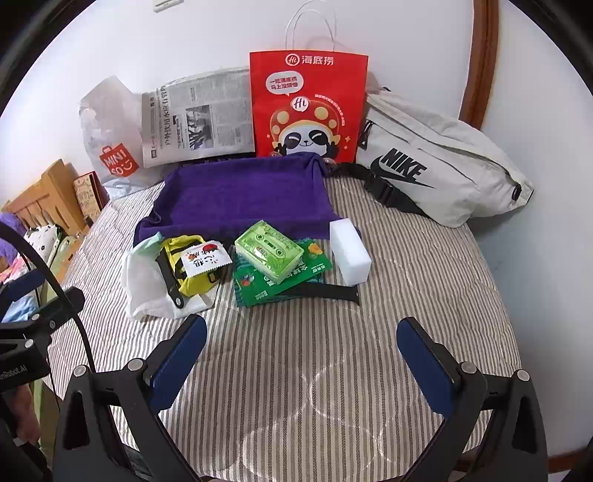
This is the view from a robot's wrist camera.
### How much farther from the viewer is the spot at pixel (318, 75) than the bed near (315, 352)?
9.3 centimetres

### Guess how far the newspaper is from the lens.
40.3 centimetres

